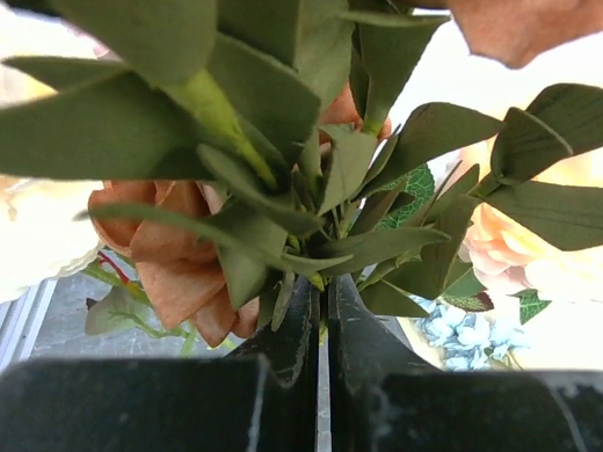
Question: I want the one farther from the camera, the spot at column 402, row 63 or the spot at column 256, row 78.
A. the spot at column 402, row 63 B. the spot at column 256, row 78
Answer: A

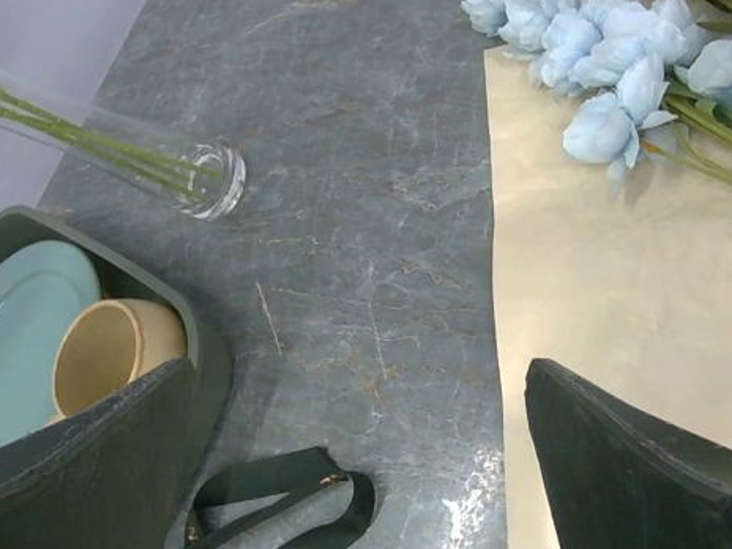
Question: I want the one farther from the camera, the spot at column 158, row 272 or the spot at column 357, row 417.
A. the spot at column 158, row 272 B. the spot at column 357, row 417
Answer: A

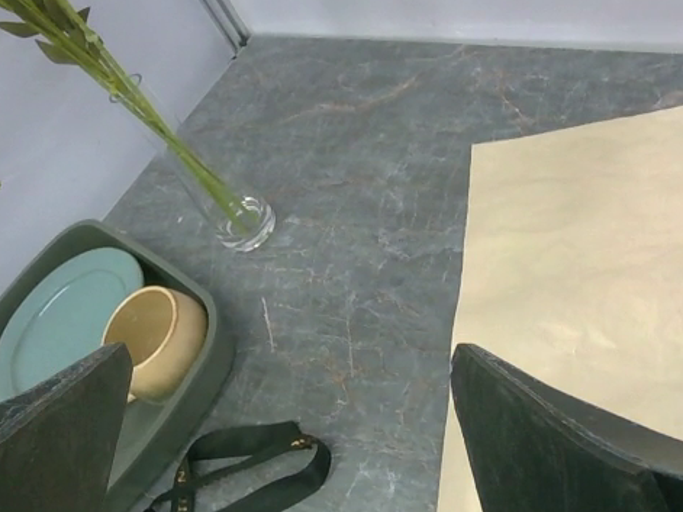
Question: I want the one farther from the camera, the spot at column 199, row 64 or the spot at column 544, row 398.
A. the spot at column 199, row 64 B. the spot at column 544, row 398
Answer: A

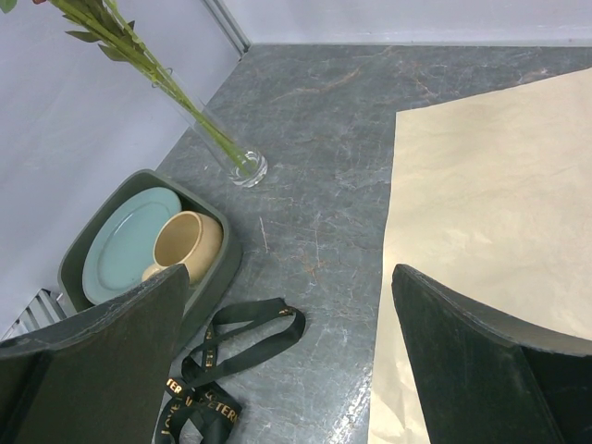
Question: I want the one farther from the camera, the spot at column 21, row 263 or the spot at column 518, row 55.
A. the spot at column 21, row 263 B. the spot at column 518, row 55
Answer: A

